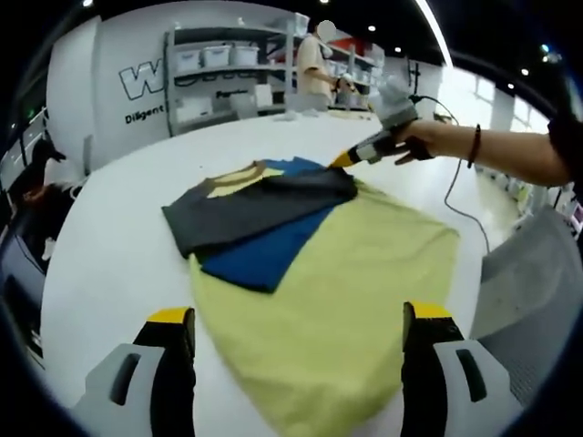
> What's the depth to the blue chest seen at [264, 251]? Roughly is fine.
22 cm
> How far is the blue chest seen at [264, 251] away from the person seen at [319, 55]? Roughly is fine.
175 cm
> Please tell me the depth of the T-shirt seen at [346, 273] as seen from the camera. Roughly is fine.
20 cm
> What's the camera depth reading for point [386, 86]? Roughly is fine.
22 cm
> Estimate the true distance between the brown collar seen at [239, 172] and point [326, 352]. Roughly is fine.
37 cm
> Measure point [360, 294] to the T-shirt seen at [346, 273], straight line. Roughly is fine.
3 cm
